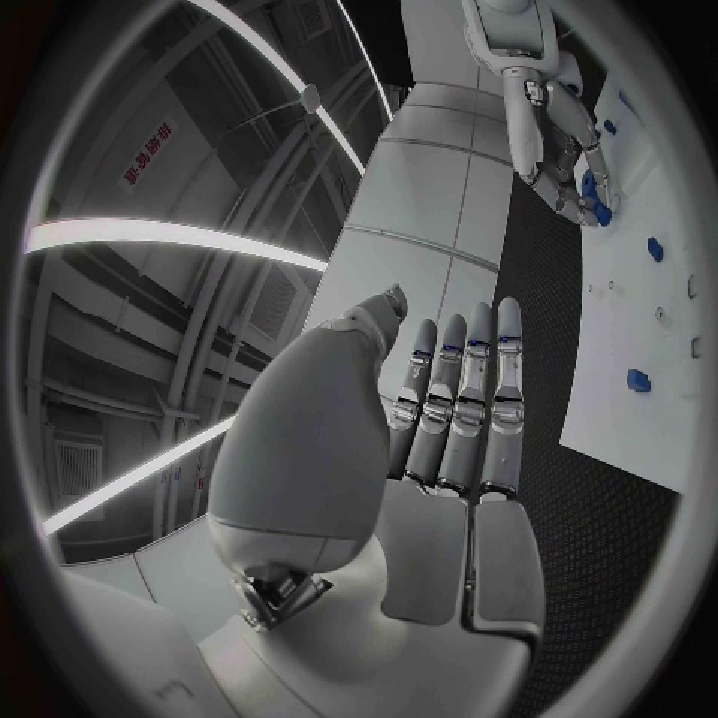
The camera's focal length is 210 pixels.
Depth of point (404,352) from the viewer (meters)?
1.11 meters
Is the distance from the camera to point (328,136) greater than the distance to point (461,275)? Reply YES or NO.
YES
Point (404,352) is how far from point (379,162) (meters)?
1.45 meters
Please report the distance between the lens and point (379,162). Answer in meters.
1.49 meters
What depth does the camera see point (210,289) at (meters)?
1.62 meters
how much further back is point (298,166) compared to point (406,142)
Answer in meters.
0.80 meters
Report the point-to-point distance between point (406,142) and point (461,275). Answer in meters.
1.27 meters
